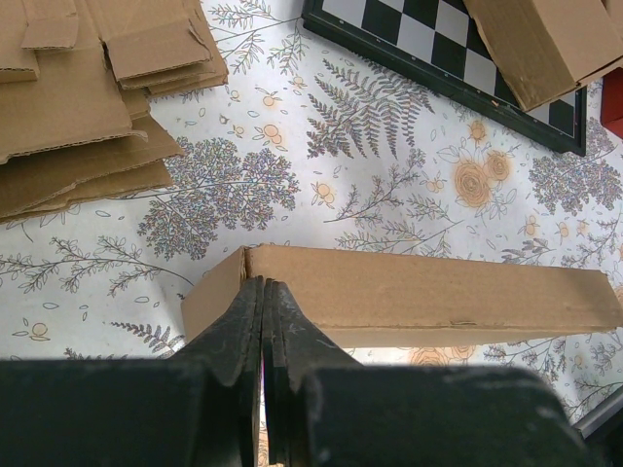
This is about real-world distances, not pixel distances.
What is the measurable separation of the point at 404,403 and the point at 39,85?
270 mm

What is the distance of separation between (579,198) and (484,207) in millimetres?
137

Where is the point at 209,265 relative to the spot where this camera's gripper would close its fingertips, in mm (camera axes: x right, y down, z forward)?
(-53, 1, 127)

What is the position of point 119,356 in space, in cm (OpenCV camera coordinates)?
(-11.6, 7.4, 24.1)

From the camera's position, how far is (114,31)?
0.827 ft

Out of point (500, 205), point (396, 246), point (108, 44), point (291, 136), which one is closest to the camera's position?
point (108, 44)

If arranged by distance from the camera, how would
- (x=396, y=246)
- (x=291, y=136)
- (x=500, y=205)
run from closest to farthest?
(x=291, y=136) < (x=396, y=246) < (x=500, y=205)

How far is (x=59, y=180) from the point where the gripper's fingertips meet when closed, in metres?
0.13

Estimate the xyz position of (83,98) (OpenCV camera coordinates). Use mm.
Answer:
(-132, -78, 231)

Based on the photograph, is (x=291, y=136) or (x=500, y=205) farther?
(x=500, y=205)

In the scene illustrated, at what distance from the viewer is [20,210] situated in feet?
0.64

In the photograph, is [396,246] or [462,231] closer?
[396,246]

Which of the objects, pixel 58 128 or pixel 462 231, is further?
pixel 462 231

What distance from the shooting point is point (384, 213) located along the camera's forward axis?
346 millimetres

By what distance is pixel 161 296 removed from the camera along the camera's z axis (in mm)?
258

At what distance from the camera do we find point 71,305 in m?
0.23

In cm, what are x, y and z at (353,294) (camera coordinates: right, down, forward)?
(1.6, 2.3, 16.3)

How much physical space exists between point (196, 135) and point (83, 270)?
118 millimetres

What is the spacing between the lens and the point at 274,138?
0.32 m

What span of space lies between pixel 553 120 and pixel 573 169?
68 millimetres

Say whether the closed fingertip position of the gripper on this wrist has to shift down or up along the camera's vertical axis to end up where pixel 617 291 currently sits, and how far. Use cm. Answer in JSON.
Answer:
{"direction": "down", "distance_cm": 4.0}

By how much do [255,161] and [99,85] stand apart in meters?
0.11

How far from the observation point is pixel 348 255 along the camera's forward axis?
16.9 cm

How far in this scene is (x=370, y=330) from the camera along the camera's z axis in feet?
0.54

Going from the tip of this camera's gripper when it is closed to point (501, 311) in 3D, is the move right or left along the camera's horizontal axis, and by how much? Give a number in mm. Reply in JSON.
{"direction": "right", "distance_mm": 99}

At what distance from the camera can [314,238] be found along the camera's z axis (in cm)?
31.4

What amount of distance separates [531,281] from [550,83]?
0.837 ft
